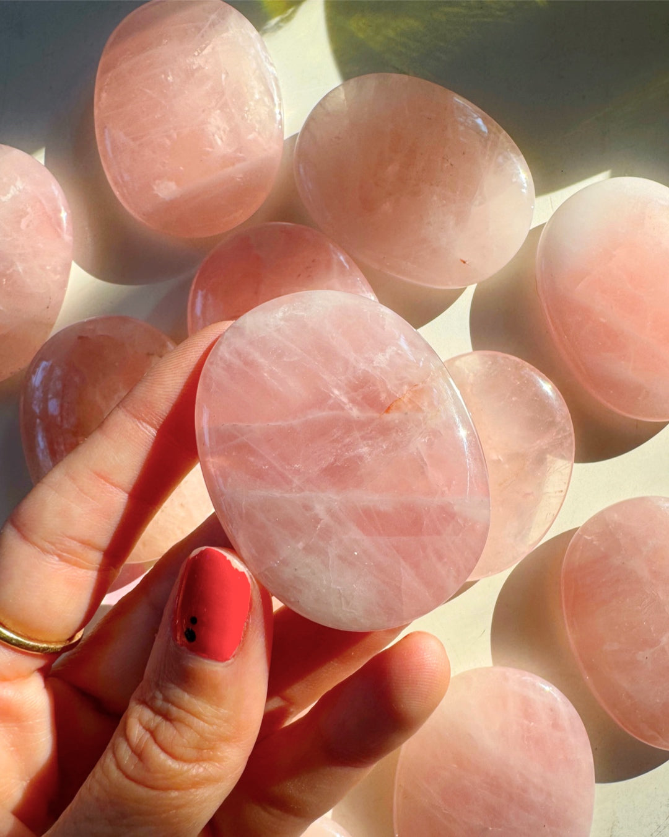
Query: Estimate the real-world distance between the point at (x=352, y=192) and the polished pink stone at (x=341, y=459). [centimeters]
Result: 7.3
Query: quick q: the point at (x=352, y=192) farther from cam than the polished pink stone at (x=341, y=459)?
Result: yes
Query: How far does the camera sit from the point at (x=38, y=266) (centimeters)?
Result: 23.0
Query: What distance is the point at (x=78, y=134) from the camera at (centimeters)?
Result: 24.7
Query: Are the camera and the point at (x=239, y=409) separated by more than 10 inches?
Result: no
